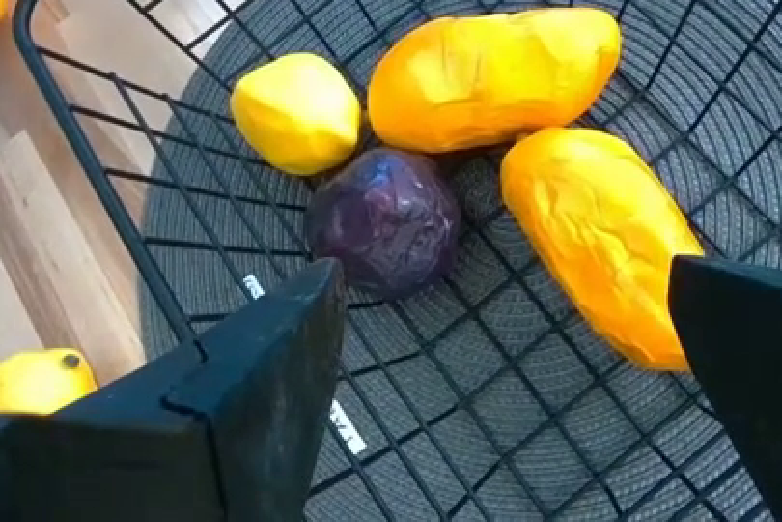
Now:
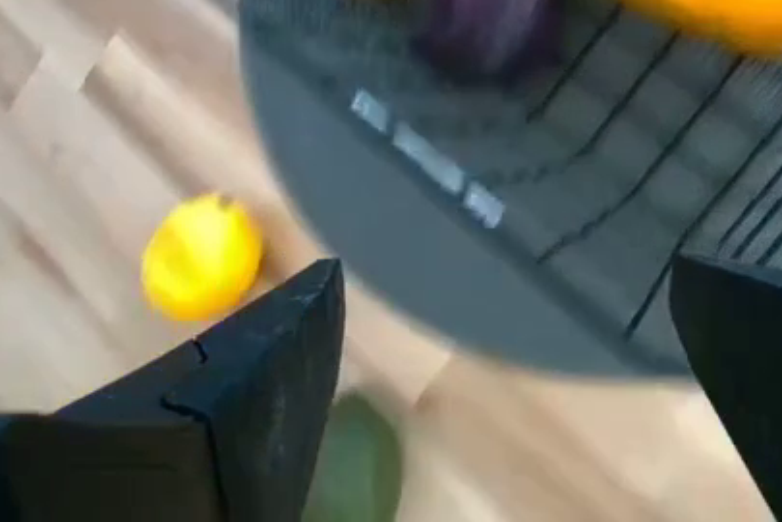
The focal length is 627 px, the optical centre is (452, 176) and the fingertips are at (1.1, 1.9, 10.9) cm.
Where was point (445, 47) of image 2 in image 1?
[348, 250]
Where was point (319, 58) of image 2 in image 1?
[223, 226]
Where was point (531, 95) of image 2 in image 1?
[426, 327]
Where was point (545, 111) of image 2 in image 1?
[435, 347]
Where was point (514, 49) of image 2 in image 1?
[417, 271]
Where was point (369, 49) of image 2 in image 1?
[275, 229]
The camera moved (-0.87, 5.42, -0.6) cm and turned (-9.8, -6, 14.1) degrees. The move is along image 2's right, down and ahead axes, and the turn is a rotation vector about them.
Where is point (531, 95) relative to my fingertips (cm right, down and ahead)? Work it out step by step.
In image 1: (426, 327)
Lens distortion: small
Corrected for the turn = (426, 327) rotated by (9.8, 6, -14.1) degrees = (515, 212)
Parallax in y = 212 - 95 = 117 px
Pixels from centre = 212 - 176 = 36 px
Depth = (focal length × move down - pixels from centre × move ahead) / parallax = (627 × 5.42 - 36 × (-0.6)) / 117 = (3398.34 - (-21.6)) / 117 = 3419.94 / 117 = 29.2 cm
Right of the camera = (x - centre x) × depth / focal length = (531 - 452) × 29.2 / 627 = 3.7 cm
Down from the camera = (y - centre y) × depth / focal length = (95 - 176) × 29.2 / 627 = -3.8 cm
From the fingertips = (right, down, depth) - fingertips = (3.7, -3.8, 29.2) - (1.1, 1.9, 10.9) = (2.6, -5.7, 18.3) cm
If I closed now, would that point be between the fingertips? no
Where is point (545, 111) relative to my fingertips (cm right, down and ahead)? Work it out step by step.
In image 1: (435, 347)
Lens distortion: small
Corrected for the turn = (435, 347) rotated by (9.8, 6, -14.1) degrees = (528, 229)
Parallax in y = 229 - 111 = 118 px
Pixels from centre = 229 - 176 = 53 px
Depth = (focal length × move down - pixels from centre × move ahead) / parallax = (627 × 5.42 - 53 × (-0.6)) / 118 = (3398.34 - (-31.8)) / 118 = 3430.14 / 118 = 29.1 cm
Right of the camera = (x - centre x) × depth / focal length = (545 - 452) × 29.1 / 627 = 4.3 cm
Down from the camera = (y - centre y) × depth / focal length = (111 - 176) × 29.1 / 627 = -3.0 cm
From the fingertips = (right, down, depth) - fingertips = (4.3, -3.0, 29.1) - (1.1, 1.9, 10.9) = (3.2, -4.9, 18.2) cm
If I closed now, would that point be between the fingertips? no
